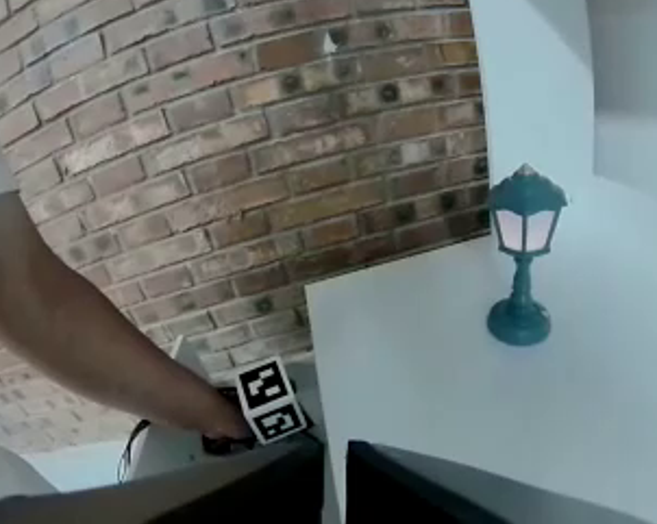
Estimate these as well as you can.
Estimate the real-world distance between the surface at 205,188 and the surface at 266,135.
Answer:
149 millimetres
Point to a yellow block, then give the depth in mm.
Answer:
The camera can't see the yellow block from here.
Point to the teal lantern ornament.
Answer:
523,253
